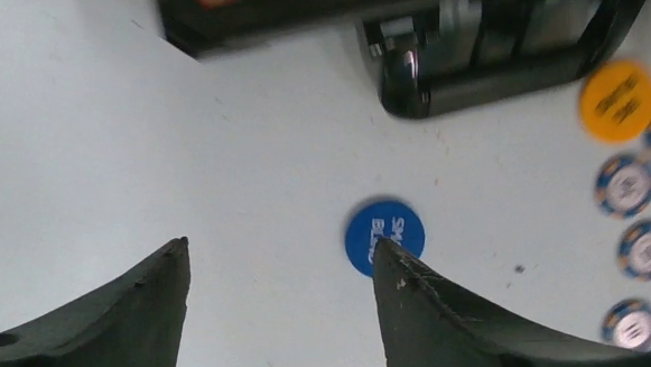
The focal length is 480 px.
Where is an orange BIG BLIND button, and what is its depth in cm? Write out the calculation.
Location: (619, 95)
Edge pixels: (618, 61), (618, 143)
Size in the image = 143 - 61 = 82 px
Actual size ~ 4.9 cm
Distance = focal length * actual size / size in the image = 480 * 4.9 / 82 = 28.7 cm
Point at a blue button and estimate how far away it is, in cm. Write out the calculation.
Location: (384, 220)
Edge pixels: (345, 249), (420, 220)
Size in the image = sqrt((420 - 345)**2 + (249 - 220)**2) = 80 px
Actual size ~ 4.9 cm
Distance = focal length * actual size / size in the image = 480 * 4.9 / 80 = 29.4 cm
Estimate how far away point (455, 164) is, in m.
0.289
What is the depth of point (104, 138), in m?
0.264
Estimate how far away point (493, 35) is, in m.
0.244
